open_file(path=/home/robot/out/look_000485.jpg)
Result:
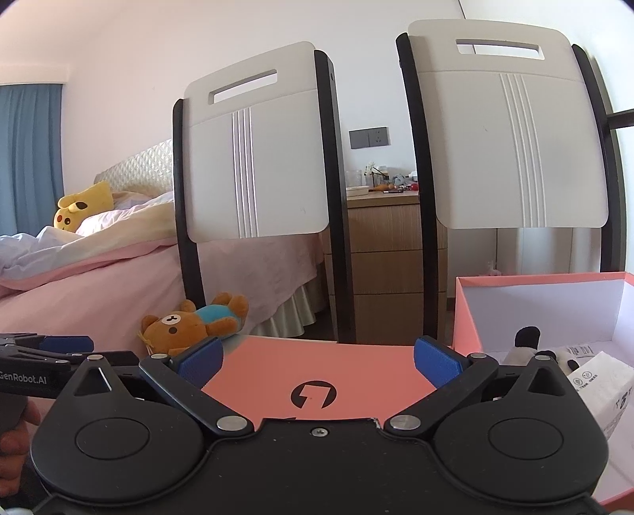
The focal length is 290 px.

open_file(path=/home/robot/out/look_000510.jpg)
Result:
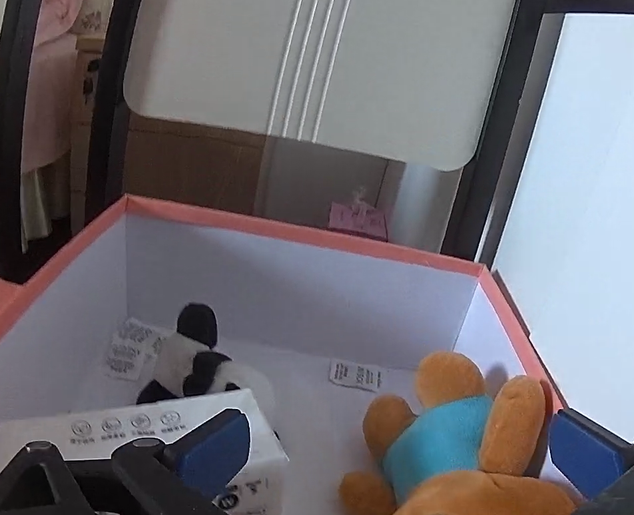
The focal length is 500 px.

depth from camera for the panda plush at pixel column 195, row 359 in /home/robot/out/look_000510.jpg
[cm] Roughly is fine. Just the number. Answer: 32
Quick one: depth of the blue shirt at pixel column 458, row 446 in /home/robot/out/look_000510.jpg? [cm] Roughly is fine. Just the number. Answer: 24
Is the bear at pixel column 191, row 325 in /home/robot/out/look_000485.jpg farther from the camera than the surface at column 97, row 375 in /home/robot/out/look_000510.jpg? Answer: yep
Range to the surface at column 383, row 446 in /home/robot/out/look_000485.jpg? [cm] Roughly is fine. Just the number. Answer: 5
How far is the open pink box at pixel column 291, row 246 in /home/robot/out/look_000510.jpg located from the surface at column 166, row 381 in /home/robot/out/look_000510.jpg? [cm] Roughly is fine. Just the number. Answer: 14
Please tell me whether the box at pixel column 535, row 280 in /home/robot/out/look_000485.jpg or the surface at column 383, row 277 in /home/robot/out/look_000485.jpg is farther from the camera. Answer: surface at column 383, row 277 in /home/robot/out/look_000485.jpg
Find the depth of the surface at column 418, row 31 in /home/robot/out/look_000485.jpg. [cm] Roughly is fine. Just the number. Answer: 33
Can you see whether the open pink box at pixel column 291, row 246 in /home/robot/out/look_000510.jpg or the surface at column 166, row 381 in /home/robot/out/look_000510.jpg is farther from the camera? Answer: open pink box at pixel column 291, row 246 in /home/robot/out/look_000510.jpg
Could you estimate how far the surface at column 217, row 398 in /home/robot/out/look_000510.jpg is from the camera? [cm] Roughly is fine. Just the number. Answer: 22
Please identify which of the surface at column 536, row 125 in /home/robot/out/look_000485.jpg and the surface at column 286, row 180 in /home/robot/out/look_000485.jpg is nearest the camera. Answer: surface at column 536, row 125 in /home/robot/out/look_000485.jpg
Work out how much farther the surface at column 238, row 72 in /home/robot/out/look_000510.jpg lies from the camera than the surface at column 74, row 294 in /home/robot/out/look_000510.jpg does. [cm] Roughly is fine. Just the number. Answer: 5
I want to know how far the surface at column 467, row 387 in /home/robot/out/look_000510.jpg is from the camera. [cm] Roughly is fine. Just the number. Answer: 28
